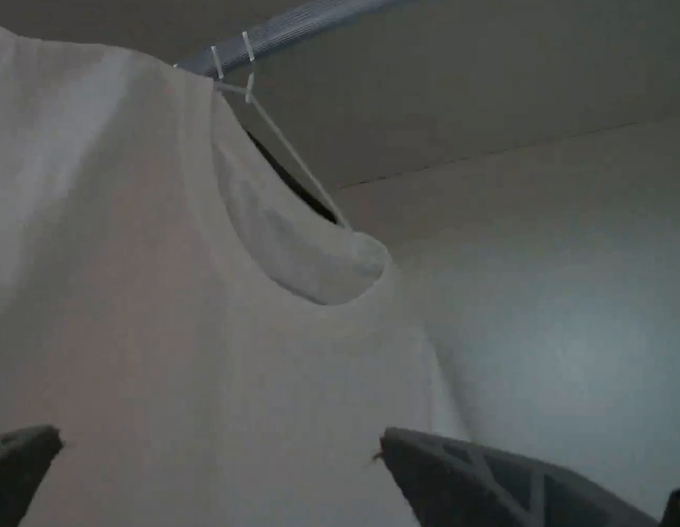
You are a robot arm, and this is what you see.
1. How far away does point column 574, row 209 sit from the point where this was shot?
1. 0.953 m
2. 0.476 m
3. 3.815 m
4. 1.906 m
2. 0.476 m
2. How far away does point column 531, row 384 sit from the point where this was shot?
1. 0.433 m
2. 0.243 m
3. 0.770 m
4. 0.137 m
1. 0.433 m
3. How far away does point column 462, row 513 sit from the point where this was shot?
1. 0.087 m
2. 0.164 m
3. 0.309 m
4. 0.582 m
1. 0.087 m
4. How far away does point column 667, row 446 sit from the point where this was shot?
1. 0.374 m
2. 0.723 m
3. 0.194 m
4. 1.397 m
1. 0.374 m
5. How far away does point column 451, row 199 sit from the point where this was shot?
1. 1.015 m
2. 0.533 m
2. 0.533 m
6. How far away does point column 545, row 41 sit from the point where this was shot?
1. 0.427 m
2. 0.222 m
1. 0.427 m
